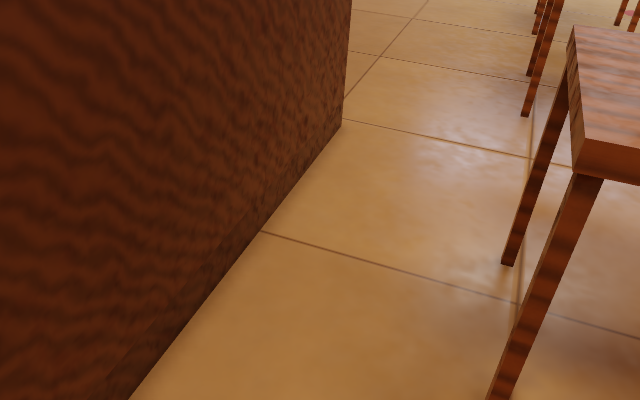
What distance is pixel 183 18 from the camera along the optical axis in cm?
70.3

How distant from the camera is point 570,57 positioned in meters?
0.794

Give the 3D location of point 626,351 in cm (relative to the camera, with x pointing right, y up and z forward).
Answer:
(55.3, -27.3, 94.3)

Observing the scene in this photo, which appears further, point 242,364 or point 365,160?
point 365,160

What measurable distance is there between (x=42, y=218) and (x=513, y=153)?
1.311 m

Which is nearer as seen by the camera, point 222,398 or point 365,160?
point 222,398

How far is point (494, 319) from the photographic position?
98.9cm

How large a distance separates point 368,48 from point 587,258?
1.376 m

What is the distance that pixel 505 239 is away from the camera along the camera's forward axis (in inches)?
46.96

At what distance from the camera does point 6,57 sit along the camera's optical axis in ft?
1.529

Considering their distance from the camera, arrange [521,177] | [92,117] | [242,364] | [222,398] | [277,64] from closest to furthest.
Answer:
[92,117] → [222,398] → [242,364] → [277,64] → [521,177]

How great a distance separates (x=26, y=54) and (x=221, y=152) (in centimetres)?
43.3

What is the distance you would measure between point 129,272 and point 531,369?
67.9 centimetres

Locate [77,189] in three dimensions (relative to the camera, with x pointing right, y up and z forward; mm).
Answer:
(-274, 12, 592)

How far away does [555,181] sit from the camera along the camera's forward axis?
4.638 feet

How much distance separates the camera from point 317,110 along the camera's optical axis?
1.352 meters

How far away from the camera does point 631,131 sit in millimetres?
538

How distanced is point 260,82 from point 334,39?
43.2 centimetres

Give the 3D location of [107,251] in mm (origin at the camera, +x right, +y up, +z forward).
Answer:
(-273, -66, 671)

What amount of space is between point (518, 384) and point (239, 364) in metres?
0.467

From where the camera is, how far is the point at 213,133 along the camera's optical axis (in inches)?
33.83

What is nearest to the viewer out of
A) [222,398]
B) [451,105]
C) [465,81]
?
[222,398]
